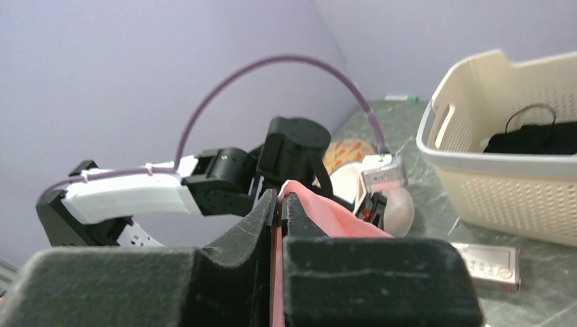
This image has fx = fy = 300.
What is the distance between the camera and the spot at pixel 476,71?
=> 545 mm
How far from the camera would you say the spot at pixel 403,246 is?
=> 34 mm
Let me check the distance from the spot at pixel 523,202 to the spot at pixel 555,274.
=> 114 mm
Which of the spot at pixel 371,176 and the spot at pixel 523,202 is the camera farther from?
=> The spot at pixel 523,202
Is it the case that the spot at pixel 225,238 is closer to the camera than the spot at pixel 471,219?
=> Yes
